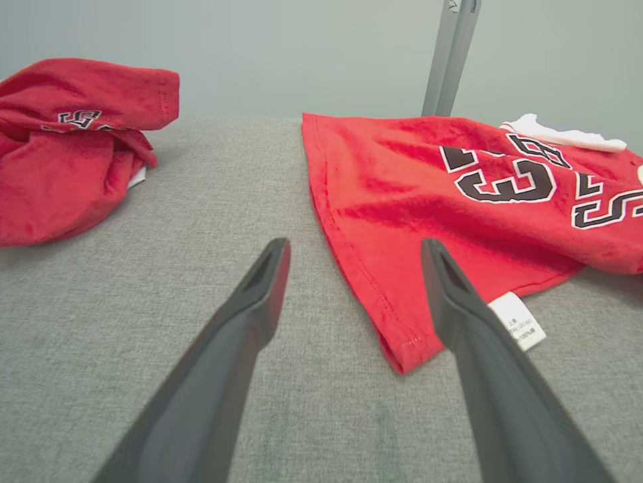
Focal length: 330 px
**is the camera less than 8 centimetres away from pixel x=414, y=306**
Nope.

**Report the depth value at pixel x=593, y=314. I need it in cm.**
About 19 centimetres.

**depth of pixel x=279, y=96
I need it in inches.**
About 26 inches.

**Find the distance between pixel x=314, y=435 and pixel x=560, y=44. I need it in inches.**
About 31 inches.

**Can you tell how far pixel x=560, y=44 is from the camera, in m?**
About 0.59 metres.

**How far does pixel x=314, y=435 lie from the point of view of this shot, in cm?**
About 15 centimetres.

